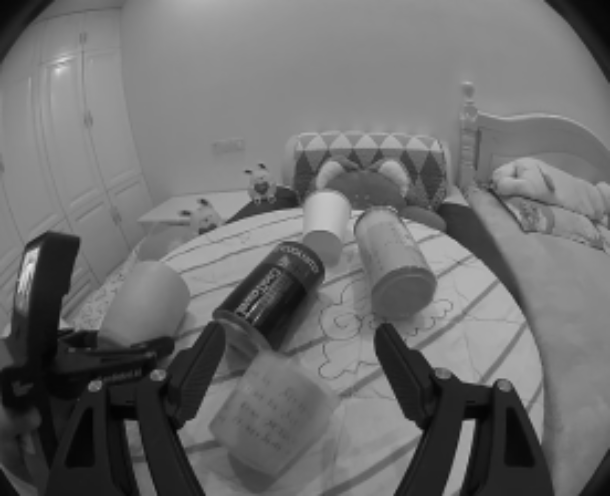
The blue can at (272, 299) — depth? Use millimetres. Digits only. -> 190
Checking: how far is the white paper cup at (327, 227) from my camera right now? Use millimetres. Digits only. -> 296
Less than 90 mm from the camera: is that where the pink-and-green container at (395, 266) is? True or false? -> False
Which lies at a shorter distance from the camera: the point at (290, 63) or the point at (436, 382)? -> point at (436, 382)
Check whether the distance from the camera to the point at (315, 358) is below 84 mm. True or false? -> False
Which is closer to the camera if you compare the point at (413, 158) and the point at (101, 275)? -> point at (413, 158)
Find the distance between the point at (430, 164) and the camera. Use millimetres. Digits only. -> 853
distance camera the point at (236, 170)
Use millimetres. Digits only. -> 1386
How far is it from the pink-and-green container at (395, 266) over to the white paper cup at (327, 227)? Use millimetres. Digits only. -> 118
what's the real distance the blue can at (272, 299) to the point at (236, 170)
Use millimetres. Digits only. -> 1360
